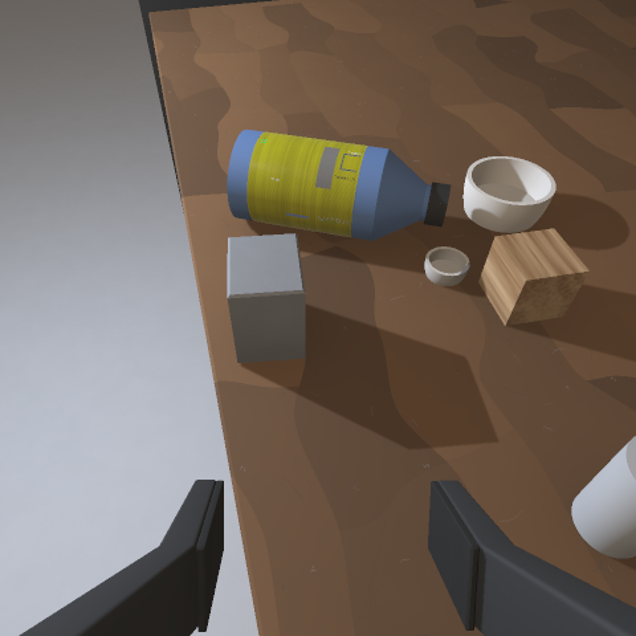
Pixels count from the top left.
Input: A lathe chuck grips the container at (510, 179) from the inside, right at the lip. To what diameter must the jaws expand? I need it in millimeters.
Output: 59
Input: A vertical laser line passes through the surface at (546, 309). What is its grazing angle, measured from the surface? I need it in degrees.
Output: 0
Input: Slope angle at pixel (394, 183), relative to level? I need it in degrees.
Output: 46
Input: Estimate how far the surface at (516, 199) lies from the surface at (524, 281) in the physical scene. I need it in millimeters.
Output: 138
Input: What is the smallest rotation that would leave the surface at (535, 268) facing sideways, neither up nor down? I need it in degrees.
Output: 90
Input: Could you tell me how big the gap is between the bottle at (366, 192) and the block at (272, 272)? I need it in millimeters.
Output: 55
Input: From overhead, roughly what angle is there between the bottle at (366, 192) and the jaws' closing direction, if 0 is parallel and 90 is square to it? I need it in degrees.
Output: 16
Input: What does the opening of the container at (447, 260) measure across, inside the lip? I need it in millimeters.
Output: 26
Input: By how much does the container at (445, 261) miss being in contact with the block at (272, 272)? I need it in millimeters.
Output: 93
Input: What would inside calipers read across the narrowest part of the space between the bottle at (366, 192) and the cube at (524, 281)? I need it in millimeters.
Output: 39
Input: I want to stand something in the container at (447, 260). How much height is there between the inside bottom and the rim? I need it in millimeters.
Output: 9
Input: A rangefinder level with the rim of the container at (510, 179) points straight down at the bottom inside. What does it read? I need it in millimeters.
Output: 22
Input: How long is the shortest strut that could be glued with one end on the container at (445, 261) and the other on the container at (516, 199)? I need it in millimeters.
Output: 47
